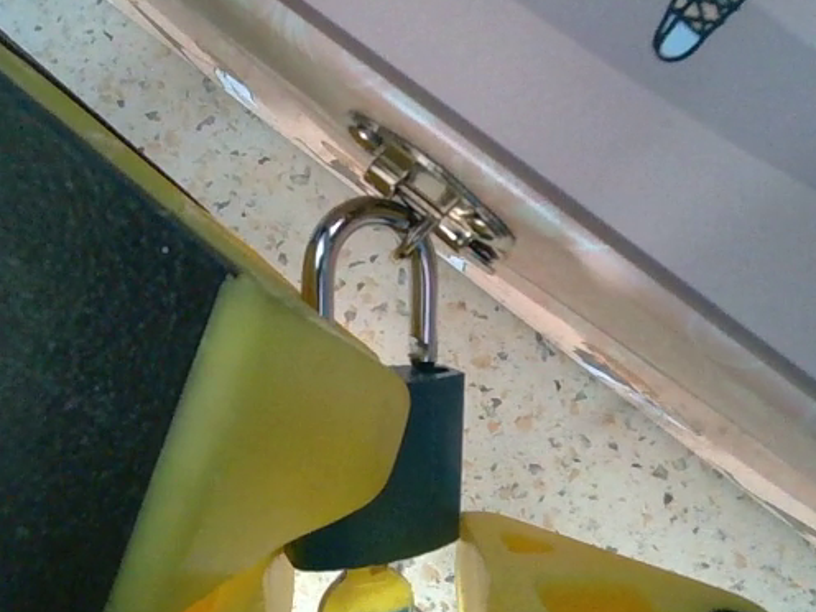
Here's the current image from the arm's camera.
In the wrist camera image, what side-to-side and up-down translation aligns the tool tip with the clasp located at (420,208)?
Right: 0.6 cm, up: 4.4 cm.
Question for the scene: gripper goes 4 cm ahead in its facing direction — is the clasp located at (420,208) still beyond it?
Nope.
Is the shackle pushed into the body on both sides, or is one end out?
The end of the shackle on the right looks to be out of its hole, so it seems to be open.
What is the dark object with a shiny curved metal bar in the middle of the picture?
A padlock
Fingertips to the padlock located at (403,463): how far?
1.5 cm.
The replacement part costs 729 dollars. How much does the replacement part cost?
729 dollars
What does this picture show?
A yellow gripper holds a dark padlock by a shiny metal fitting on the edge of a pale board or box, above a speckled surface.
